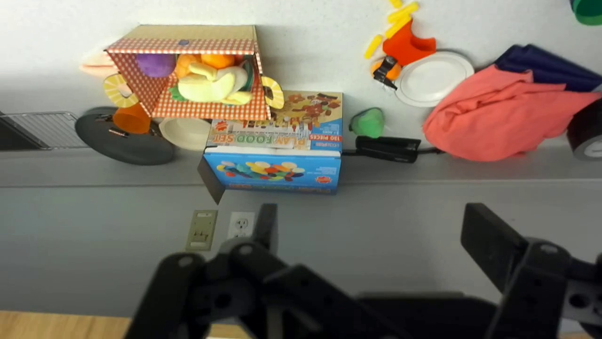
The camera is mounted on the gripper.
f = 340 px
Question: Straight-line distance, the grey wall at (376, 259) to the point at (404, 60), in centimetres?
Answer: The distance is about 44.9 centimetres.

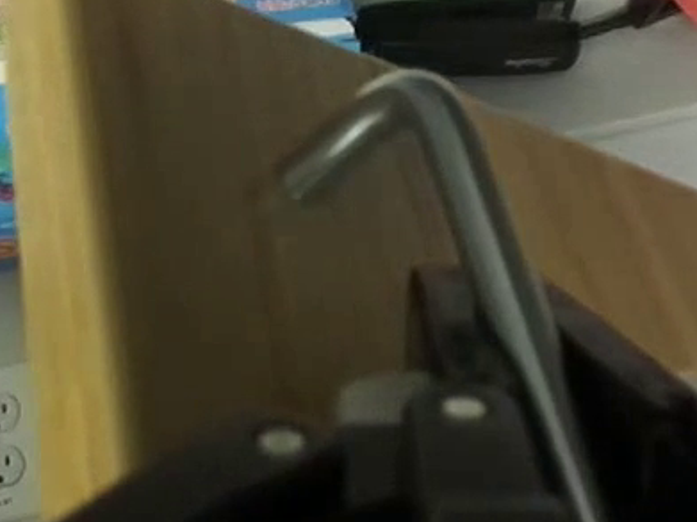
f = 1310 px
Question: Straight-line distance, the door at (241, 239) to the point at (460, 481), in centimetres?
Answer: The distance is about 7.1 centimetres.

